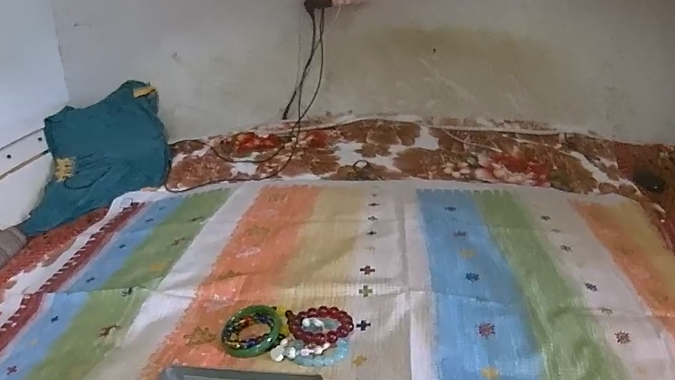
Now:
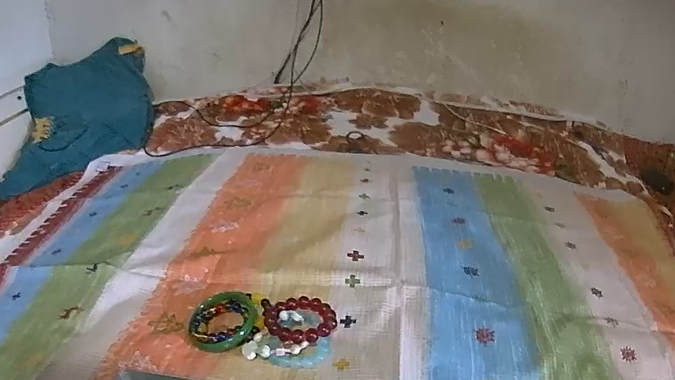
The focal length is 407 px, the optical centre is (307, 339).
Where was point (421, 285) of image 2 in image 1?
[427, 290]
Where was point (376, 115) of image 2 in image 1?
[380, 143]
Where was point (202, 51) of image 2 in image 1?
[213, 91]
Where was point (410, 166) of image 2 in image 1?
[414, 189]
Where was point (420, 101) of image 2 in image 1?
[420, 127]
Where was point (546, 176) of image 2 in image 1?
[542, 188]
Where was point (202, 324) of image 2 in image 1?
[233, 334]
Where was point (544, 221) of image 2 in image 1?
[541, 228]
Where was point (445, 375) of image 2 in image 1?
[452, 364]
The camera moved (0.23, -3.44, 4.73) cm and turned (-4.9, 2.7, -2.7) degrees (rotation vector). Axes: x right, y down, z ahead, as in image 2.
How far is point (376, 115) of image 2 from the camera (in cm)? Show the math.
Same point in image 1: (380, 143)
Lens distortion: too large to triangulate
Estimated depth ≈ 83.9 cm
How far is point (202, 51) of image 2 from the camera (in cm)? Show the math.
Same point in image 1: (213, 91)
Lens distortion: too large to triangulate
Estimated depth ≈ 90.2 cm
